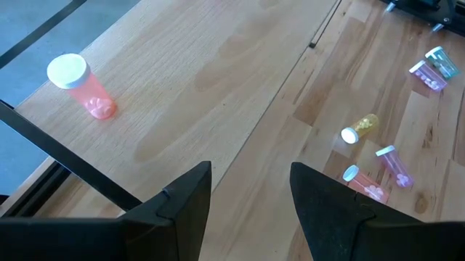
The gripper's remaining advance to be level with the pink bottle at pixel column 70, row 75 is 7 centimetres.
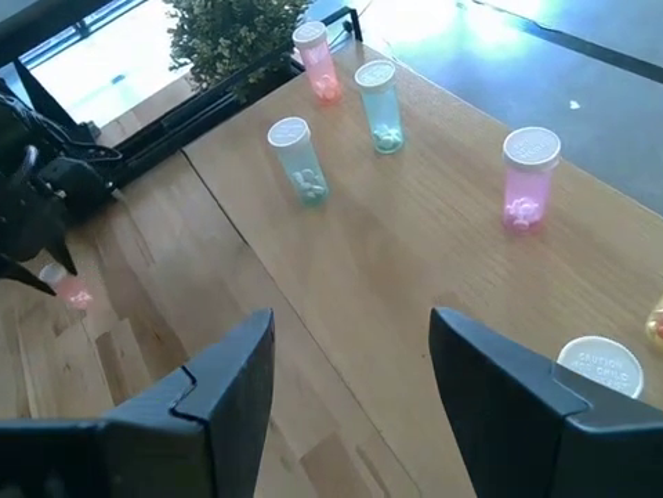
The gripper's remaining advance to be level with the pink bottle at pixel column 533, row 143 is 13 centimetres.
